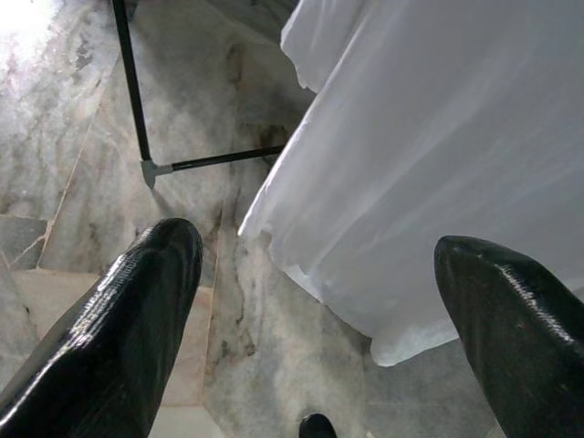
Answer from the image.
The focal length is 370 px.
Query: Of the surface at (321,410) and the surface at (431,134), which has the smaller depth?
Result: the surface at (431,134)
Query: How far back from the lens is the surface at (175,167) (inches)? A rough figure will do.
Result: 32 inches
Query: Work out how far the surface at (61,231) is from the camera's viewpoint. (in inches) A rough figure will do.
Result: 29 inches
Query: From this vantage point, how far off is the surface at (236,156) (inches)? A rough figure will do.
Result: 35 inches
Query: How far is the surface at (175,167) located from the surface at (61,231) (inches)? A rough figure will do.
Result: 10 inches
